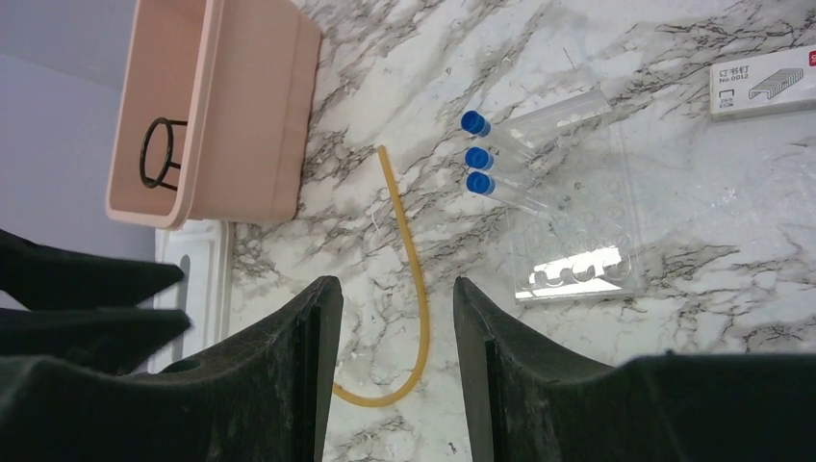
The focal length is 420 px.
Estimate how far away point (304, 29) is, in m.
0.482
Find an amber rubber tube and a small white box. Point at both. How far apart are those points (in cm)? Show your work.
Amber rubber tube: at (386, 399), depth ≈ 38.9 cm
Small white box: at (763, 84), depth ≈ 22.9 cm
Gap in the image plane ≈ 32.3 cm
Depth gap = 38.9 - 22.9 = 16.0 cm
Straight-line distance = sqrt(gap in the image plane^2 + depth gap^2) = sqrt(32.3^2 + 16.0^2) = 36.0 cm
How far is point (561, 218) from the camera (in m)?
0.306
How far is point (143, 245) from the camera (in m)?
0.785
